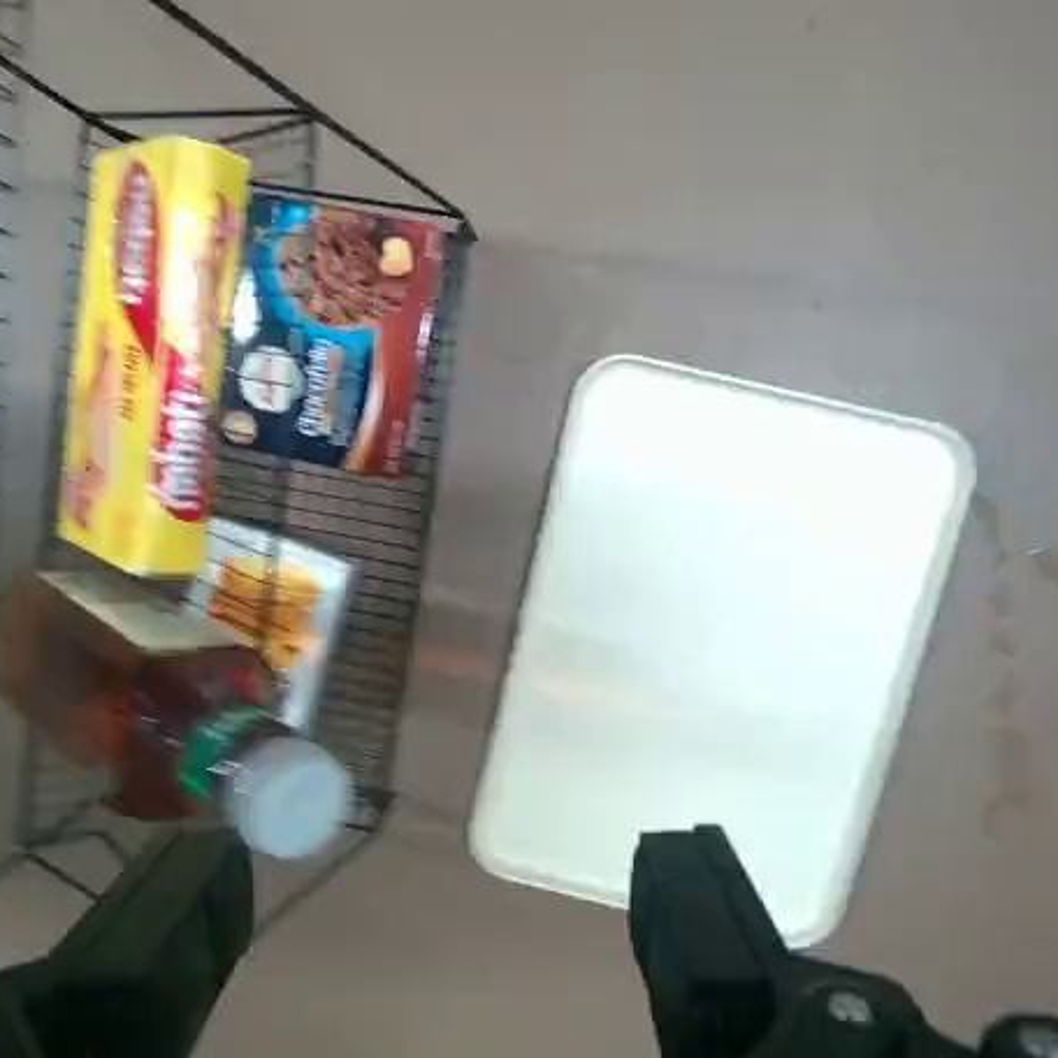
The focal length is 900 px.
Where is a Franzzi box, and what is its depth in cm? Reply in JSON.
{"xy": [165, 207], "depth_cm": 39.5}
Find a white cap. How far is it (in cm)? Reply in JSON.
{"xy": [291, 787], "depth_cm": 31.2}
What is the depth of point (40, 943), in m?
0.698
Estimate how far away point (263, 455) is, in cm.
62.7
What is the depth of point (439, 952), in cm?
67.1
